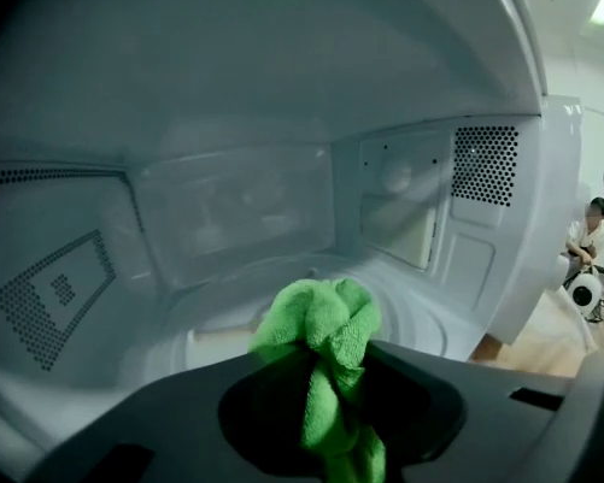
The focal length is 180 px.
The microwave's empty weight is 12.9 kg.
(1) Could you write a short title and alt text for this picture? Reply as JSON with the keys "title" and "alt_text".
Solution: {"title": "Wiping Out the Microwave", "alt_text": "A gripper holds a bunched green cloth inside the pale interior of what looks like a microwave, with a person visible at the far right."}
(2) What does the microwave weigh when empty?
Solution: 12.9 kg
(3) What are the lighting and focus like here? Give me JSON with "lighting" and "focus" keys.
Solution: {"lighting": "dim and cool inside the cavity, brighter in the room at the right", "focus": "somewhat soft overall"}
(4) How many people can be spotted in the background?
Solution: One
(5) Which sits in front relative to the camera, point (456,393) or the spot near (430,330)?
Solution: point (456,393)
